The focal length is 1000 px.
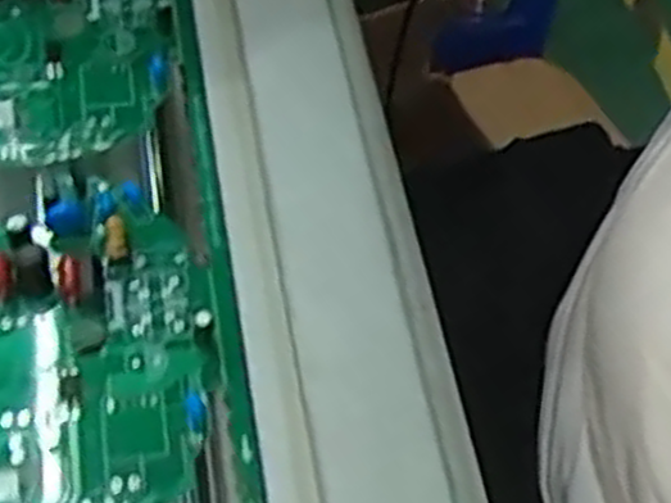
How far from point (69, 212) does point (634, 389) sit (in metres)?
0.18

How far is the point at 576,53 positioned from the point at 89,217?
1.23 meters

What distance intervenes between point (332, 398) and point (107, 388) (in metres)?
0.05

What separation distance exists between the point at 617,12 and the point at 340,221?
1.24m

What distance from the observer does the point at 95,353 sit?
242 millimetres

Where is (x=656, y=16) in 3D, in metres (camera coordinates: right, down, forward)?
(0.441, -0.324, 1.395)

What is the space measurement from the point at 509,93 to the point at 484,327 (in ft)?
2.34

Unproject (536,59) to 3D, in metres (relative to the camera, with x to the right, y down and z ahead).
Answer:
(0.225, -0.215, 1.132)

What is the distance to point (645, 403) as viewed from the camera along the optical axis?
0.30 meters

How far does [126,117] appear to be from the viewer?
0.28 meters

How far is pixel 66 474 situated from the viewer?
22.5 centimetres

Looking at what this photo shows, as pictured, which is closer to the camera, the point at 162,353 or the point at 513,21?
the point at 162,353

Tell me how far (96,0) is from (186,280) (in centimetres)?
10.1

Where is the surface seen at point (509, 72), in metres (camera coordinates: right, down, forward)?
(0.191, -0.196, 1.107)

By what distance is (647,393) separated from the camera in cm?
30.5

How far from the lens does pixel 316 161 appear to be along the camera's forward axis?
0.888 ft

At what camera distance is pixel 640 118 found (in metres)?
1.38

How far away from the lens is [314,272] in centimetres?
25.1

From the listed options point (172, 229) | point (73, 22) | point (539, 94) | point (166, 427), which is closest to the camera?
point (166, 427)

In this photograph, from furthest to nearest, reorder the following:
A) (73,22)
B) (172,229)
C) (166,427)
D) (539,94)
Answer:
(539,94), (73,22), (172,229), (166,427)

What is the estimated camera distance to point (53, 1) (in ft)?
0.97

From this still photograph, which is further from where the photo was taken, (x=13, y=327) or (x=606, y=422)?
(x=606, y=422)

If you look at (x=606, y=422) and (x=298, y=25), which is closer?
(x=298, y=25)
